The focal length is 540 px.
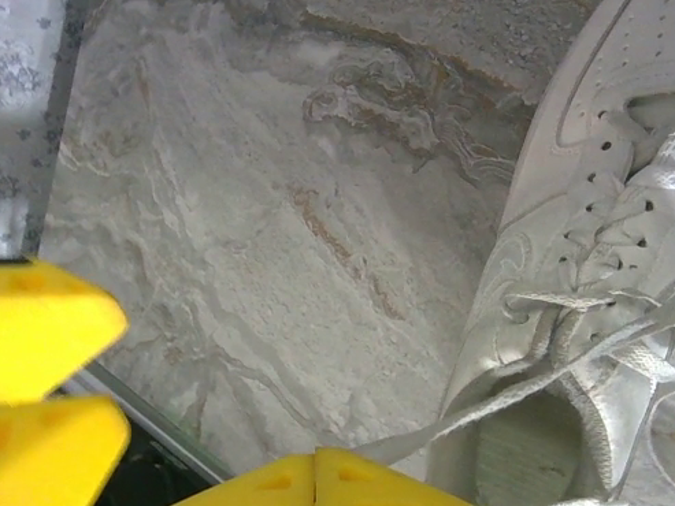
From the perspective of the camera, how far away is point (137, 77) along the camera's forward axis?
47.4 centimetres

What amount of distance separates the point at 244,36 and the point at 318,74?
0.08 m

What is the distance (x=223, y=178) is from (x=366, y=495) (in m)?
0.36

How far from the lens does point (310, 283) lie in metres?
0.37

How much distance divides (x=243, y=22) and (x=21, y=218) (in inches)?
14.22

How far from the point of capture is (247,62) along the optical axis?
403mm

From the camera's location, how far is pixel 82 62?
523 millimetres

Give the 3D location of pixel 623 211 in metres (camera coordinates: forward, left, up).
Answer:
(0.192, -0.100, 0.014)

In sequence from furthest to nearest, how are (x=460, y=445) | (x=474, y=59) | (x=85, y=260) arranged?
1. (x=85, y=260)
2. (x=474, y=59)
3. (x=460, y=445)

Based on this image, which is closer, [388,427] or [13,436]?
[13,436]

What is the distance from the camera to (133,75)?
1.565ft

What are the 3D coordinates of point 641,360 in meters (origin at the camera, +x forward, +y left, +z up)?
(0.180, -0.100, -0.036)

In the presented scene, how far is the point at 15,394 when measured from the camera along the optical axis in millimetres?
172

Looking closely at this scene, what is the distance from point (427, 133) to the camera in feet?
1.06

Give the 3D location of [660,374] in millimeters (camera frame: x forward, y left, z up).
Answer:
(184, -109, -41)

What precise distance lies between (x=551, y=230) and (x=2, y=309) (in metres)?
0.20

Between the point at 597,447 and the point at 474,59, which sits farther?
the point at 474,59

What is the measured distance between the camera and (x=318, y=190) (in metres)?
0.36

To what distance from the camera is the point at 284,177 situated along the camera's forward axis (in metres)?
0.38

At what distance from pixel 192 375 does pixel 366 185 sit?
21.3cm

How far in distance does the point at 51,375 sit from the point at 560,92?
240 millimetres

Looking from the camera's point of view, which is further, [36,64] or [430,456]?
[36,64]

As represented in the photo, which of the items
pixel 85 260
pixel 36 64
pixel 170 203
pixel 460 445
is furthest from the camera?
pixel 36 64
